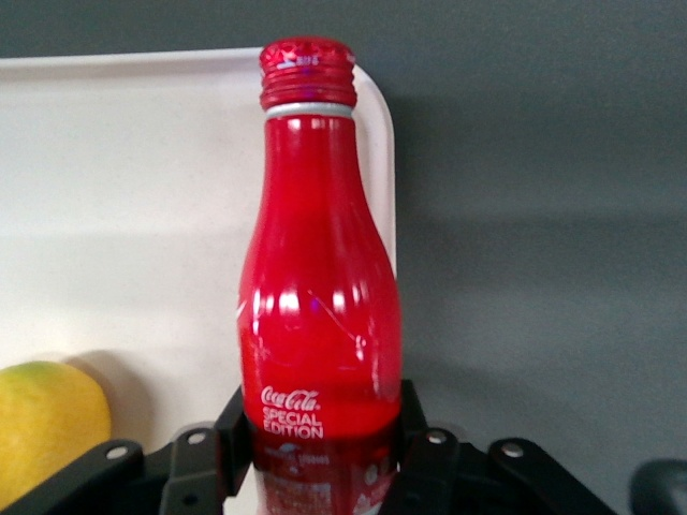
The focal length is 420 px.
(1) Is pixel (25, 132) farther from the camera than the coke bottle at (319, 322), or is it the other way around?
Solution: pixel (25, 132)
(2) Measure how far the coke bottle at (319, 322) and pixel (487, 248) are from each other. Use meters.
Solution: 0.097
(3) Estimate depth: pixel (550, 485). Use meters.
Solution: 0.086
(4) how far away is pixel (487, 248) from the camera in this shot
Use meters.
Solution: 0.174
(5) Which sits in front relative to the camera, pixel (574, 491) or pixel (212, 78)?
Solution: pixel (574, 491)
